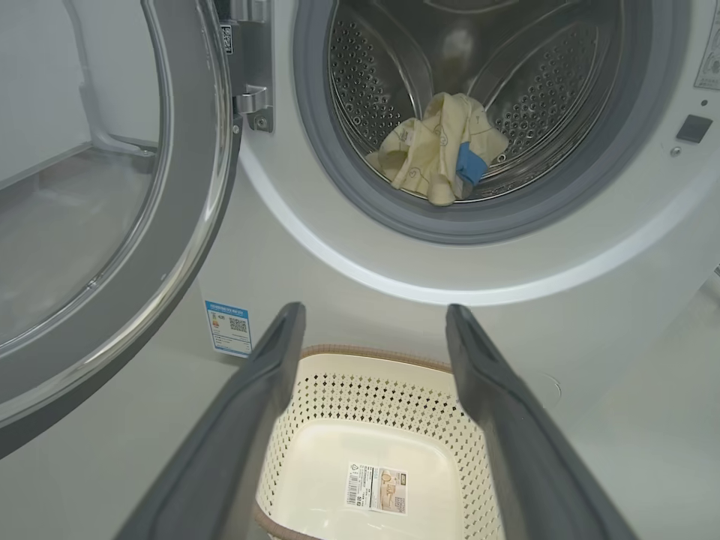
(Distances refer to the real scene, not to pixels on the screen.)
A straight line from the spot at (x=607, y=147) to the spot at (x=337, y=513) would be 51.1cm long.
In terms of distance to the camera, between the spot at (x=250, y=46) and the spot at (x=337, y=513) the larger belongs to the spot at (x=337, y=513).
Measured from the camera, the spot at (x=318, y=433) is 53.2cm away.
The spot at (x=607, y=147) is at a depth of 32.5cm.
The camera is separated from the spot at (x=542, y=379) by 50.2cm.
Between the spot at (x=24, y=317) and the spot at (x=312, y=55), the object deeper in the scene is the spot at (x=312, y=55).
